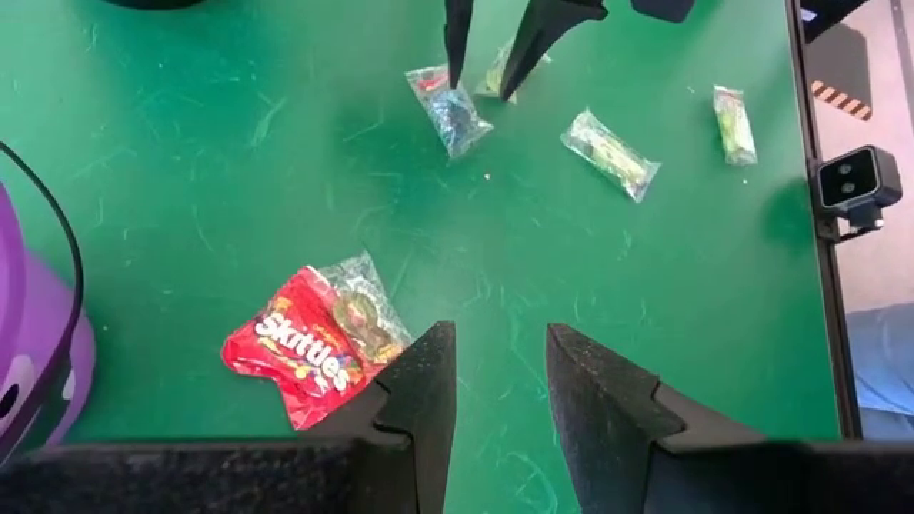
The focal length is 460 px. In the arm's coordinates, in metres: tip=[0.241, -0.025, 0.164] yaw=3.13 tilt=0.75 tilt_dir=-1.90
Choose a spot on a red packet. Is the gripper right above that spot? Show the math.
Red packet: pixel (297, 347)
Going straight down, the gripper lands at: (397, 393)
Offset right in the picture ≈ -0.056 m
Offset up in the picture ≈ 0.021 m
Picture right, in the arm's axes = (cos(yaw), sin(yaw)) = (cos(3.13), sin(3.13)) = (-1.000, 0.012)
Picture up, in the arm's axes = (-sin(yaw), cos(yaw)) = (-0.012, -1.000)
Move = offset right × picture right + offset up × picture up = -0.056 × (-1.000, 0.012) + 0.021 × (-0.012, -1.000) = (0.056, -0.022) m
Goal = tip + move = (0.241, -0.025) + (0.056, -0.022) = (0.297, -0.047) m
Distance to move = √(0.056² + (-0.022)²) = 0.060 m
Lined up (within 0.02 m)? 0.060 ≥ 0.02, so no
